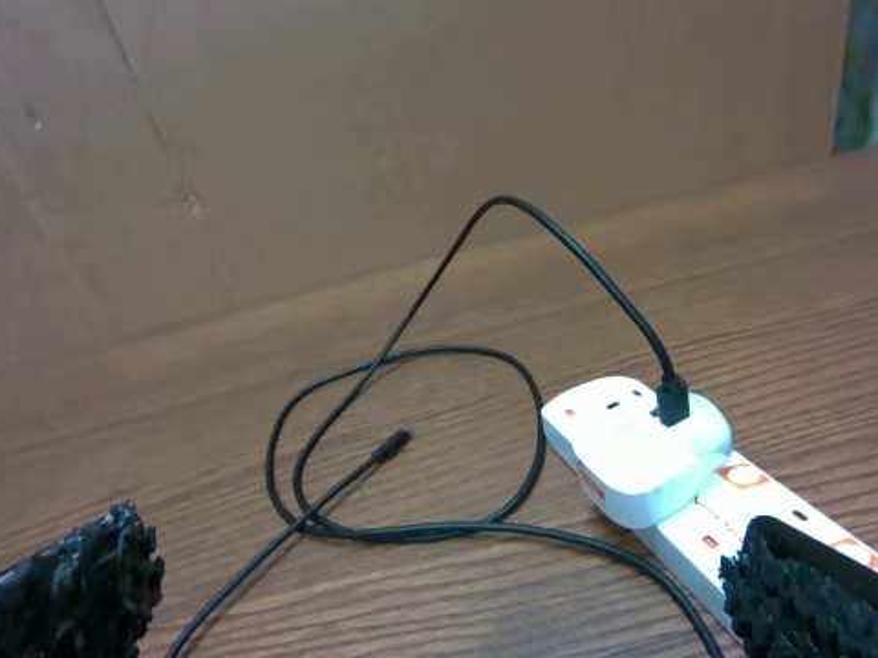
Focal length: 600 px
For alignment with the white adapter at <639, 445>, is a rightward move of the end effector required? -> yes
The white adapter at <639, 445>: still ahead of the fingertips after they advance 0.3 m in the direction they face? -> no
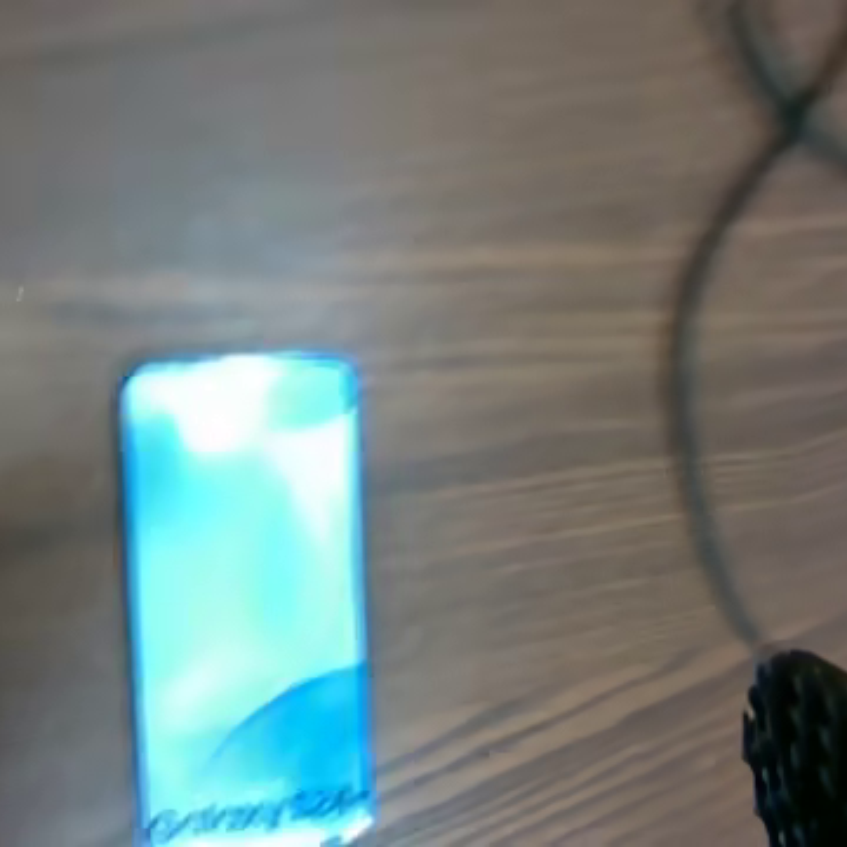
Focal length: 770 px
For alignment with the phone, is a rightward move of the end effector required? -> no
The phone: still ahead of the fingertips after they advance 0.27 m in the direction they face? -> no
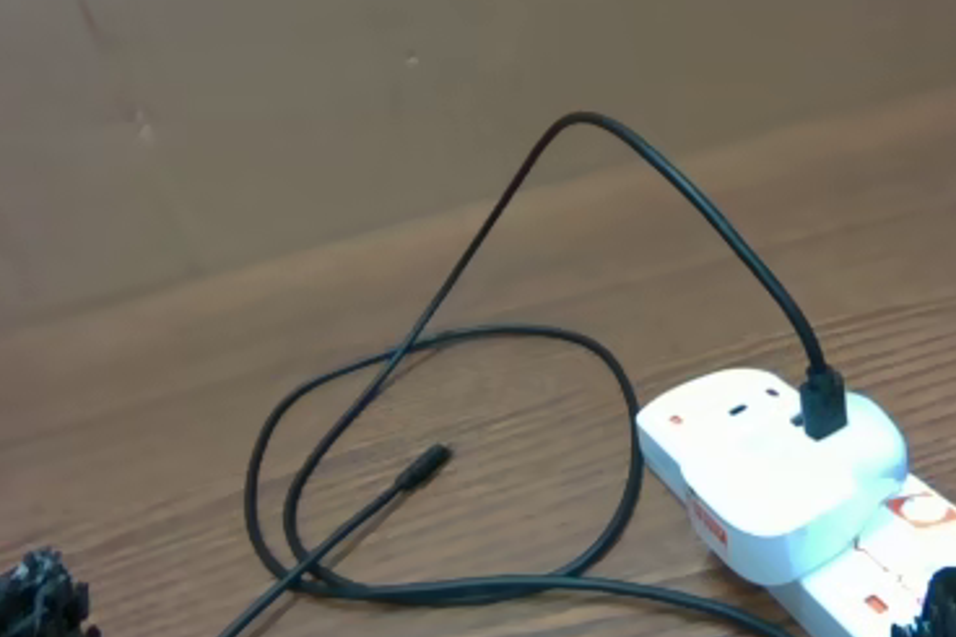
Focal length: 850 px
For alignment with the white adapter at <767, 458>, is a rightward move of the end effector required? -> yes
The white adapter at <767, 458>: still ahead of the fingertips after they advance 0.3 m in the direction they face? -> no
